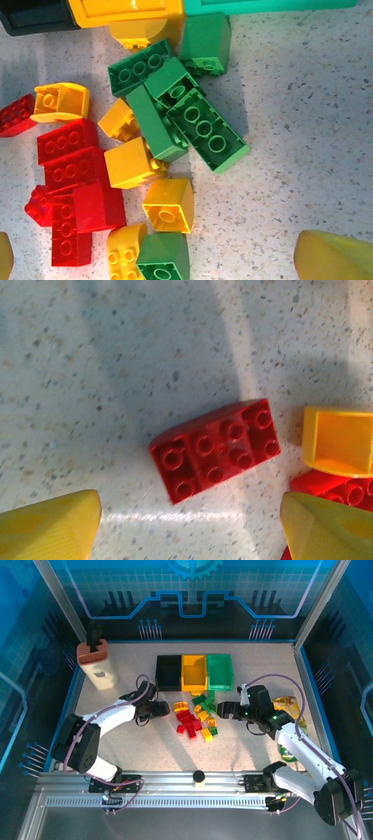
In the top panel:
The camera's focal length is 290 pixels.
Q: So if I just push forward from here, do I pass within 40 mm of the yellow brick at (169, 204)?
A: no
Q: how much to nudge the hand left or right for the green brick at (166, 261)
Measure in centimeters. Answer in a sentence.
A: Measured sideways from the fingers, the position of the green brick at (166, 261) is 1.1 cm right.
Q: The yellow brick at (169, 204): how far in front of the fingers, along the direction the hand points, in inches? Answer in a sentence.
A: Ignoring sideways offset, the yellow brick at (169, 204) is ahead of the fingertips along the gripper's pointing direction by 4.0 in.
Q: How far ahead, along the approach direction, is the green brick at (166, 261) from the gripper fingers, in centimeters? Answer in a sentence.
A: The forward distance from the fingertips along the tool axis to the green brick at (166, 261) is 8.0 cm.
